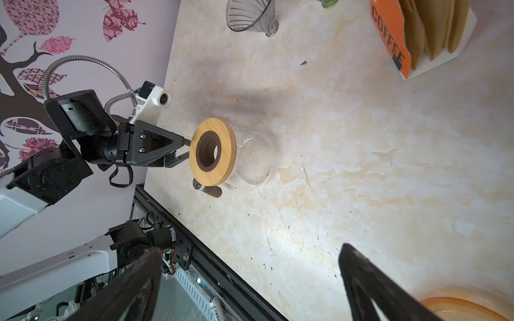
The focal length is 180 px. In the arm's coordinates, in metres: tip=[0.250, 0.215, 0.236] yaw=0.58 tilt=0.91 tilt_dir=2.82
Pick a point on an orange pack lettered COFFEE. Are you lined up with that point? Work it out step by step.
Orange pack lettered COFFEE: pixel (389, 15)
Going straight down, the gripper lands at: (341, 213)
Offset right in the picture ≈ 0.085 m
Offset up in the picture ≈ 0.214 m
Picture right, in the arm's axes = (cos(yaw), sin(yaw)) = (cos(0.58), sin(0.58)) = (0.836, 0.548)
Picture up, in the arm's axes = (-sin(yaw), cos(yaw)) = (-0.548, 0.836)
Move = offset right × picture right + offset up × picture up = 0.085 × (0.836, 0.548) + 0.214 × (-0.548, 0.836) = (-0.046, 0.225) m
New position = tip + move = (0.250, 0.215) + (-0.046, 0.225) = (0.204, 0.440) m
Distance to move = √((-0.046)² + 0.225²) = 0.230 m
Lined up (within 0.02 m)? 0.230 ≥ 0.02, so no
